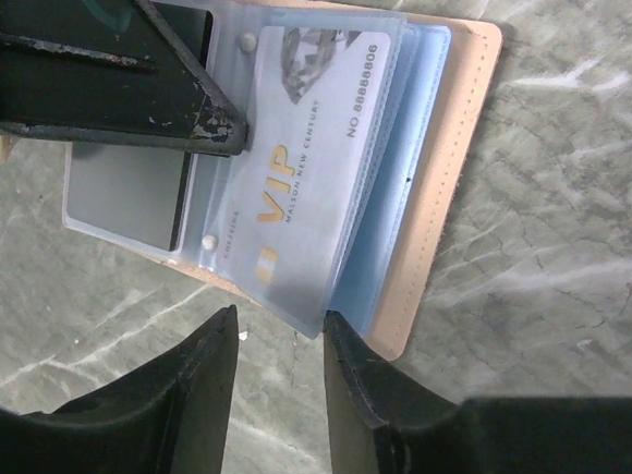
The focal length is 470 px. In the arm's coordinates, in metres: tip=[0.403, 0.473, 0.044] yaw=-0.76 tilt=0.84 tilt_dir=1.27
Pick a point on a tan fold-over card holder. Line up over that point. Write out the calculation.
Tan fold-over card holder: pixel (472, 57)
Where the gripper would land: (292, 311)
Error right in the image ≈ 0.053 m
Error up in the image ≈ 0.076 m
Image right, in the arm's axes = (cos(yaw), sin(yaw)) = (cos(-0.76), sin(-0.76)) = (0.725, -0.689)
Image up, in the arm's axes = (-sin(yaw), cos(yaw)) = (0.689, 0.725)
Move = error right * image right + error up * image up = 0.053 * (0.725, -0.689) + 0.076 * (0.689, 0.725) = (0.091, 0.019) m
Goal = tip + move = (0.403, 0.473) + (0.091, 0.019) = (0.494, 0.492) m
Length of the move = sqrt(0.091^2 + 0.019^2) = 0.093 m
Lined up before the move (within 0.02 m)? 0.093 >= 0.02, so no
